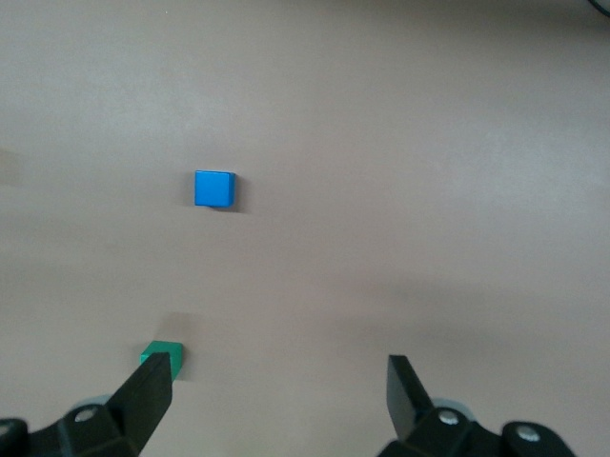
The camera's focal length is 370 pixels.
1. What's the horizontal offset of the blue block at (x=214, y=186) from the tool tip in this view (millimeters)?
118 mm to the left
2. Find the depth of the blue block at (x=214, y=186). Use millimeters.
Roughly 528 mm
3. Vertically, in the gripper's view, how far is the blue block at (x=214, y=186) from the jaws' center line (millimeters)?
80 mm up
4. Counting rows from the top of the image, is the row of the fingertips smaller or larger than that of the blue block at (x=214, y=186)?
Larger
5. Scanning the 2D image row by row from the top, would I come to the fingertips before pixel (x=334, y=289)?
No
